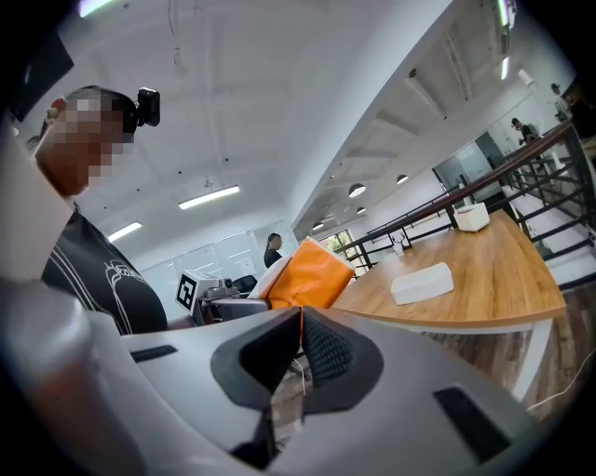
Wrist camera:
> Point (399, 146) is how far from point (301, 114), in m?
About 4.806 m apart.
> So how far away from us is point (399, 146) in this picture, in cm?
Point (399, 146) sits about 437.2 cm away.
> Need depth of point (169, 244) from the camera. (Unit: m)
It's 3.072 m away.
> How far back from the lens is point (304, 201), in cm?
307.1 cm.
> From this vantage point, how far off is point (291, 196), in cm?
Approximately 360.2 cm.
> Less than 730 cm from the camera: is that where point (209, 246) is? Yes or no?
yes
